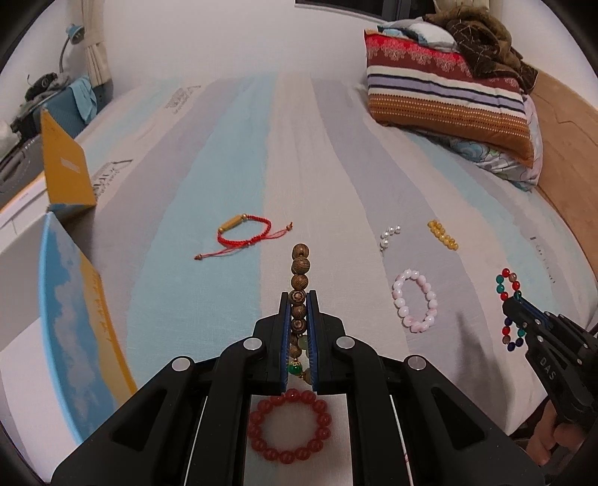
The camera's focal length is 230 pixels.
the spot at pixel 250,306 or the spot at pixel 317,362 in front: the spot at pixel 317,362
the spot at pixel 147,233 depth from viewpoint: 0.269 m
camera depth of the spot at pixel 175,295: 0.220 m
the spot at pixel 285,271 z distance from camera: 0.254 m
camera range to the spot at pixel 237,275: 0.244 m
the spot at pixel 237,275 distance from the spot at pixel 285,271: 0.053 m
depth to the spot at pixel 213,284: 0.233 m
